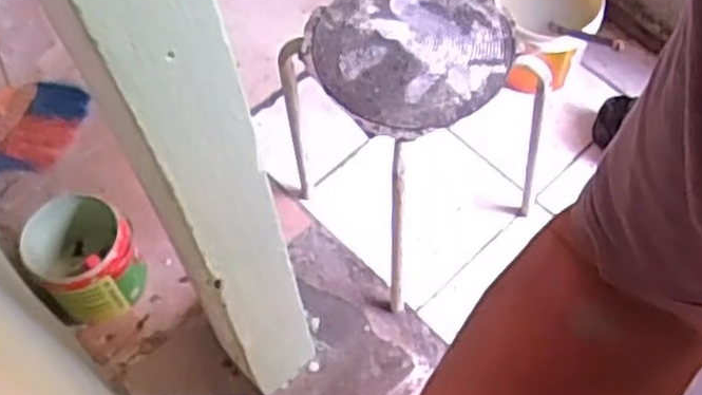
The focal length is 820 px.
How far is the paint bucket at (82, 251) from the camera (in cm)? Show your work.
Endpoints: (39, 207), (134, 305)
Actual size ≈ 21.9 cm
Size in the image = √((134 − 39)² + (305 − 207)²) = 136 px
Distance = focal length × actual size / size in the image = 820 × 21.9 / 136 = 132.0 cm
